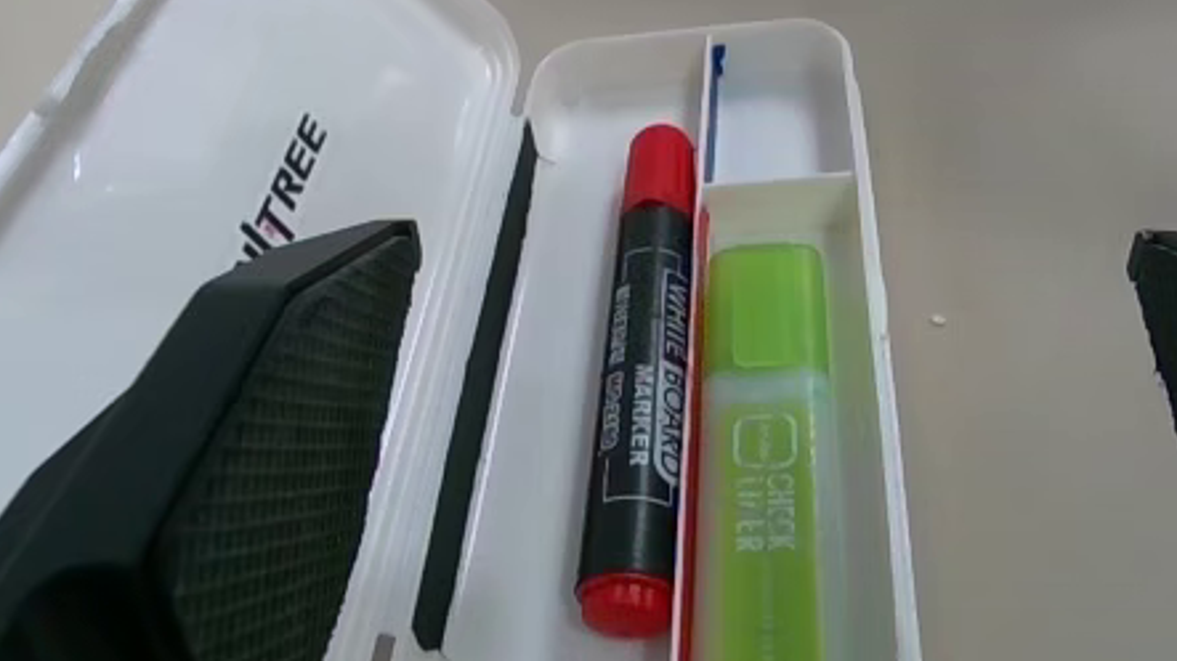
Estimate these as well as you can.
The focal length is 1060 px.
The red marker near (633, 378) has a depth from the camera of 0.217 m.
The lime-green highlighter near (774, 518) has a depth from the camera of 0.193 m.
